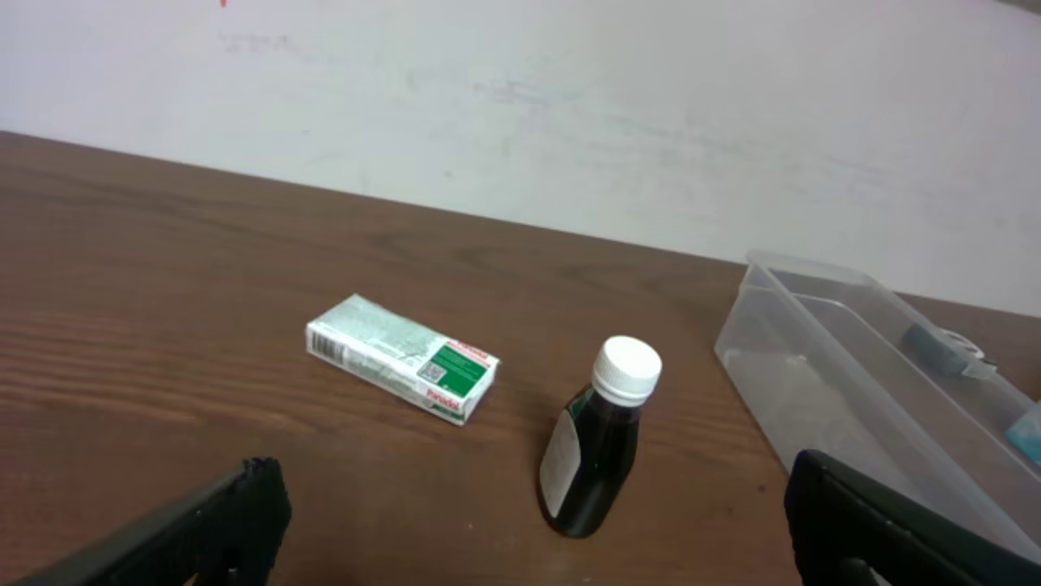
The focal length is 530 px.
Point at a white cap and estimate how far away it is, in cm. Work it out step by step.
Position in the image: (627, 368)
Edges: (613, 403), (638, 341)
Size in pixels = sqrt((638 - 613)^2 + (403 - 341)^2) = 67 px
Actual size ≈ 3.2 cm
Depth = focal length * actual size / size in pixels = 530 * 3.2 / 67 = 25.3 cm
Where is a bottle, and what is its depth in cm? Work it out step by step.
Position in the image: (591, 450)
Edges: (559, 420), (634, 450)
Size in pixels = sqrt((634 - 559)^2 + (450 - 420)^2) = 81 px
Actual size ≈ 4.2 cm
Depth = focal length * actual size / size in pixels = 530 * 4.2 / 81 = 27.5 cm
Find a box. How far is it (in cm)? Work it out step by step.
Position in the image: (420, 365)
Edges: (318, 318), (483, 394)
Size in pixels = sqrt((483 - 318)^2 + (394 - 318)^2) = 182 px
Actual size ≈ 12.3 cm
Depth = focal length * actual size / size in pixels = 530 * 12.3 / 182 = 35.8 cm
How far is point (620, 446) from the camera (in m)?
0.26
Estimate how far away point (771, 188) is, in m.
0.64
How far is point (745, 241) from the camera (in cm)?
67.7
